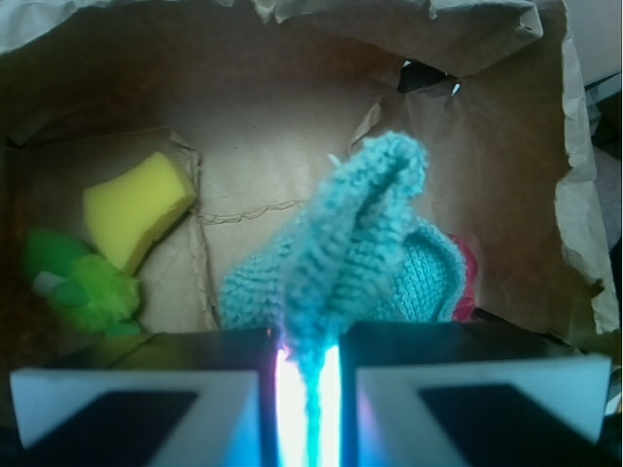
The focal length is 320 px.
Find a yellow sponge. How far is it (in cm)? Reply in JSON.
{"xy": [132, 208], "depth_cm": 16.1}
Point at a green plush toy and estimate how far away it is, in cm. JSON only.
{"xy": [85, 289], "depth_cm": 15.0}
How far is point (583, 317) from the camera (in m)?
0.121
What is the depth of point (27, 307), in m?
0.166
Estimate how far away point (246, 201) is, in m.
0.204
